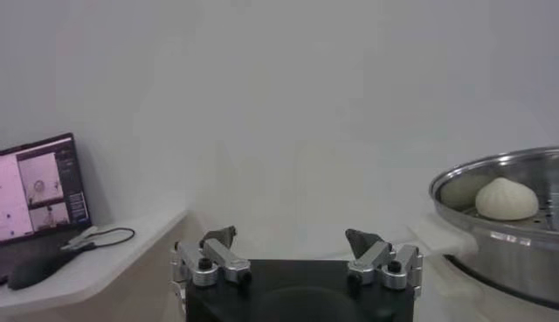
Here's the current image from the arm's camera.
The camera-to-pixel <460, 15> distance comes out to 59.9 cm.
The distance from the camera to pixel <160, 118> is 72.1 cm.
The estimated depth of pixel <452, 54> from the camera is 61.4 cm.
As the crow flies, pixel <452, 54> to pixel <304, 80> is 32.3 cm.
